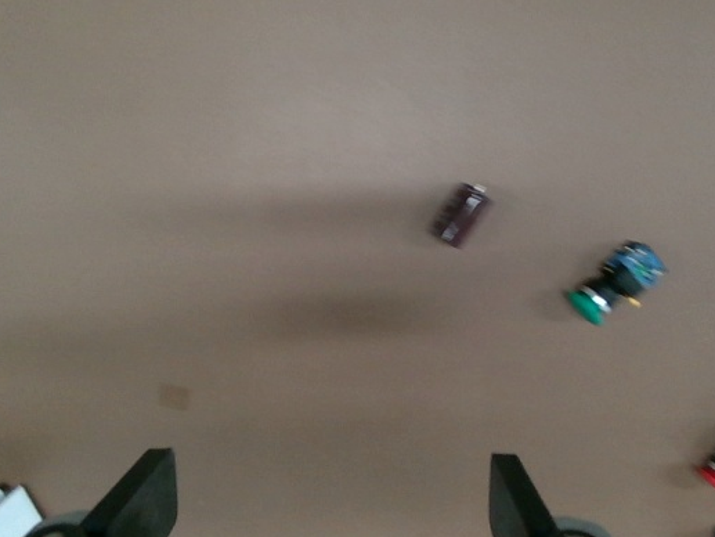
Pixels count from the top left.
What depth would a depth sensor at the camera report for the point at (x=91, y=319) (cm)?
around 50.2 cm
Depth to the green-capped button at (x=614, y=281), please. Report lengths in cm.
around 46.2 cm
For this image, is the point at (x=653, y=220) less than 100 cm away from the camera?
yes
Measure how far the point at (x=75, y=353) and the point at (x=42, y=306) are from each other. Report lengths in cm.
around 5.3 cm
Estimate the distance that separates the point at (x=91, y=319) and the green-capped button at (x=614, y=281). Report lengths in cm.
around 47.5 cm
